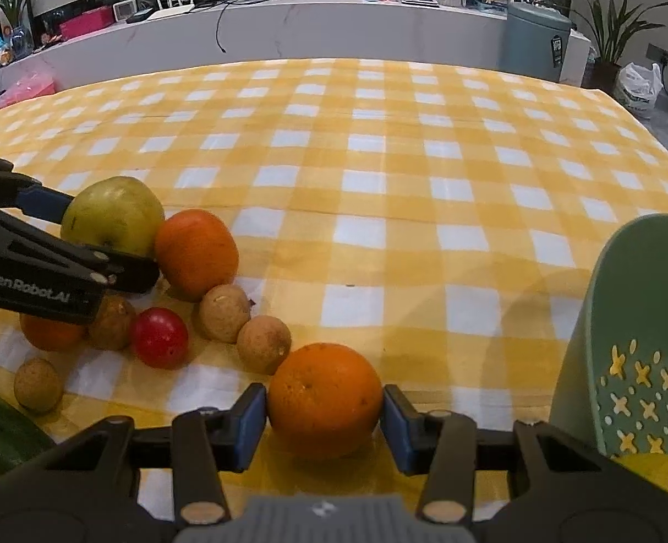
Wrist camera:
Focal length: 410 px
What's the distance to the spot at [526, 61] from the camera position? 1.26 m
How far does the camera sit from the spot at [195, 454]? 0.08 m
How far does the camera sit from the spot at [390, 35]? 1.44 m
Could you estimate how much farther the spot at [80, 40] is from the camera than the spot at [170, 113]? 1.02 m
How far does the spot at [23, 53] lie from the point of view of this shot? 1.48 m
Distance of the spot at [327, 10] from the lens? 1.38 m
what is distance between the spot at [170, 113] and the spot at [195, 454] 0.40 m
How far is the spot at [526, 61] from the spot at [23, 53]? 2.36 m
